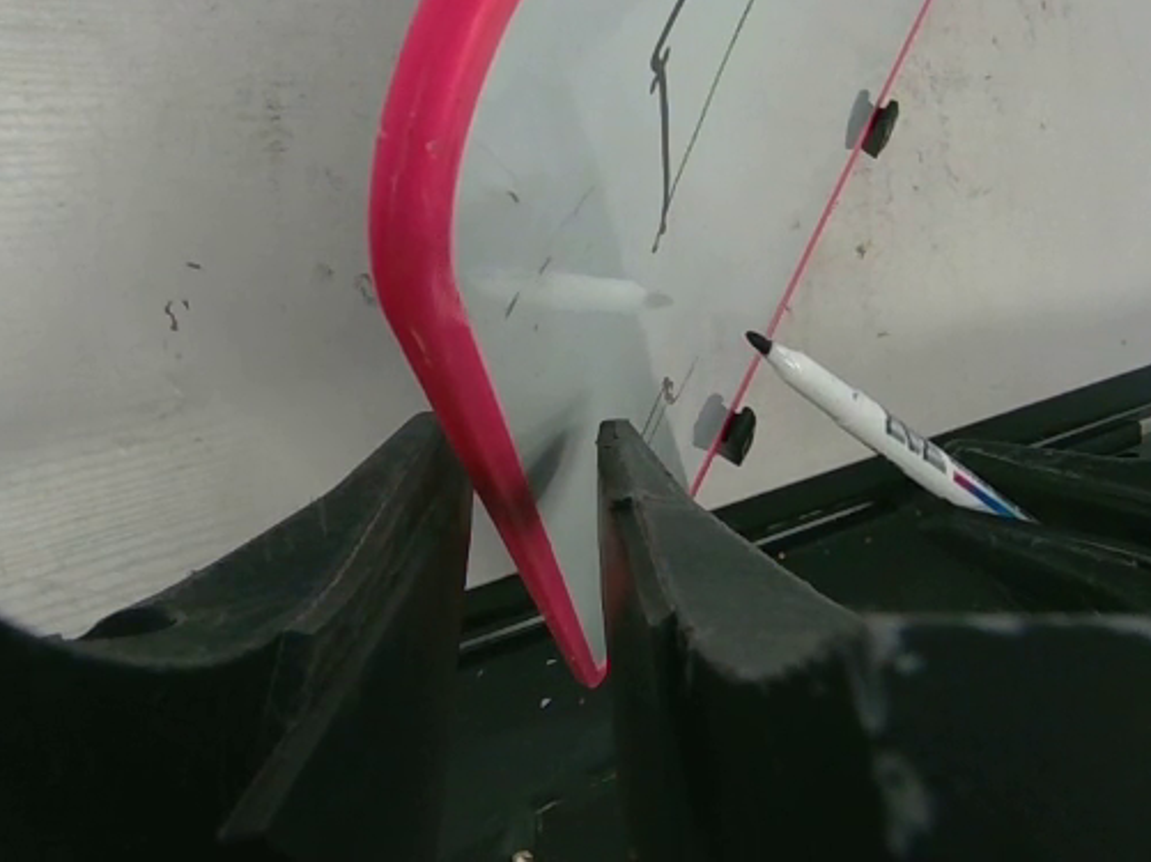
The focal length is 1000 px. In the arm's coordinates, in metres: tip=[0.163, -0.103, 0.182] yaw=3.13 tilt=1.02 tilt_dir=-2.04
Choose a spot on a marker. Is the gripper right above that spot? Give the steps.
Marker: pixel (839, 401)
Where the gripper would land: (525, 435)
Gap right in the picture ~ 0.113 m
Gap up in the picture ~ -0.003 m
Picture right, in the arm's axes = (cos(yaw), sin(yaw)) = (cos(3.13), sin(3.13)) = (-1.000, 0.012)
Picture up, in the arm's axes = (-sin(yaw), cos(yaw)) = (-0.012, -1.000)
Move = gap right * picture right + gap up * picture up = 0.113 * (-1.000, 0.012) + (-0.003) * (-0.012, -1.000) = (-0.113, 0.004) m
Target = tip + move = (0.163, -0.103) + (-0.113, 0.004) = (0.050, -0.099) m
Distance to move = sqrt((-0.113)**2 + 0.004**2) = 0.113 m
Lined up (within 0.02 m)? 0.113 >= 0.02, so no
